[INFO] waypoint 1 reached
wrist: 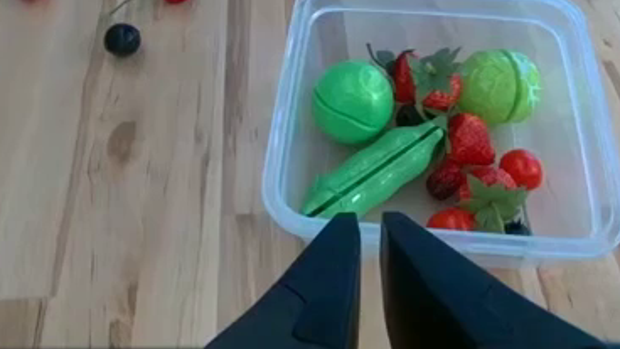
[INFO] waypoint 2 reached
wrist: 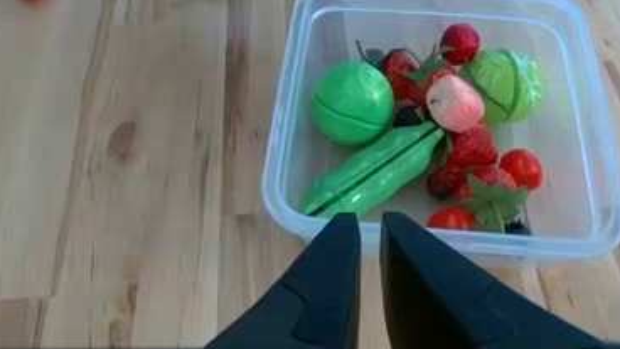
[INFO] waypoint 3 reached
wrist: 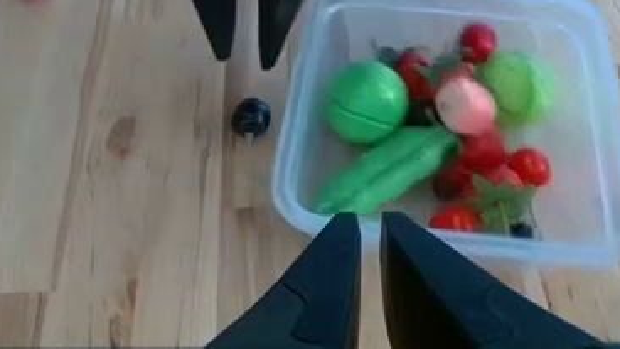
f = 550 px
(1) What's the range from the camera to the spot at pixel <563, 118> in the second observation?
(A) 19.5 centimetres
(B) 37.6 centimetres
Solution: B
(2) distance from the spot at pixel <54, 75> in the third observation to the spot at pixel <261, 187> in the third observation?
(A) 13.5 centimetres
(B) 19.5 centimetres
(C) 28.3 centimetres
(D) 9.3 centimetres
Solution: B
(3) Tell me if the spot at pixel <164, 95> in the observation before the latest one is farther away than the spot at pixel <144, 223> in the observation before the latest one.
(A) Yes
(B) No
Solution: A
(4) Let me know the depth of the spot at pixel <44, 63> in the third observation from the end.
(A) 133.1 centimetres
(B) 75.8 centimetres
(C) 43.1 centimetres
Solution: C
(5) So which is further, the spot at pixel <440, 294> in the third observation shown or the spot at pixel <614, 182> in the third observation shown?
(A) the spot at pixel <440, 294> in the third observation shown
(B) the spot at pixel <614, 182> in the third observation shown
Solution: B
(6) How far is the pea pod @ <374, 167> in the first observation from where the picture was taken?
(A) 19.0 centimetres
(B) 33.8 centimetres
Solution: B
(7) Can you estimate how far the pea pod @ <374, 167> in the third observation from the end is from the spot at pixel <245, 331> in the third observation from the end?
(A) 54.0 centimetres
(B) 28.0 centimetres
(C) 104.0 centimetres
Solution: B
